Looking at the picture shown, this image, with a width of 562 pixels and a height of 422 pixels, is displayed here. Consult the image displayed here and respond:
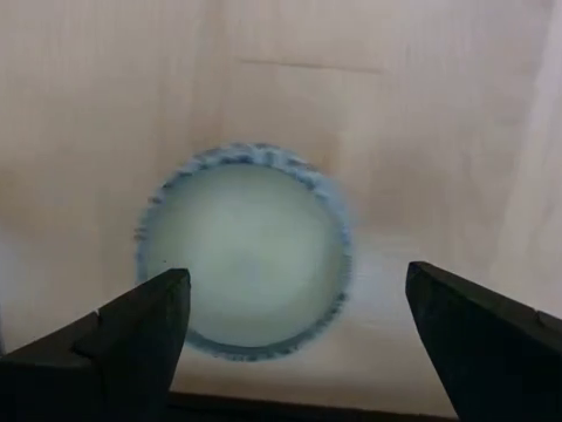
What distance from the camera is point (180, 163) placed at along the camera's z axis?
138 millimetres

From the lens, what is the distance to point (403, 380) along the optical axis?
16.3cm

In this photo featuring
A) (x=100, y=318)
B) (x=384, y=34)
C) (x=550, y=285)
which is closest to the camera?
(x=100, y=318)

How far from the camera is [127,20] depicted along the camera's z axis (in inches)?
4.91

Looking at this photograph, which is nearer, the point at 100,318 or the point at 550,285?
the point at 100,318

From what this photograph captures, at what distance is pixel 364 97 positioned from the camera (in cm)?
13.1

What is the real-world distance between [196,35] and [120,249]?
0.086 meters

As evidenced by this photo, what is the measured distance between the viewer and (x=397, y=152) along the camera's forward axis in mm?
136

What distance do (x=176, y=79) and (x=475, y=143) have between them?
0.351ft

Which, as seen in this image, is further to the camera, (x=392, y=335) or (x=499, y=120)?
(x=392, y=335)

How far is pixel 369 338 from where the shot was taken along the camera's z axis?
0.516ft

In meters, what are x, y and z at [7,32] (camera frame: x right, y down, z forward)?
(-0.096, -0.063, 0.126)

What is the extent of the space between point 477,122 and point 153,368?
126 mm

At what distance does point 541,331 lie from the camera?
0.219ft

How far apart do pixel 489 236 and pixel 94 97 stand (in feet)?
0.505

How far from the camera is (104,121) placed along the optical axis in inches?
5.29

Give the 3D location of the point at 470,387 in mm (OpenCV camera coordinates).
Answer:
(39, 37, 80)
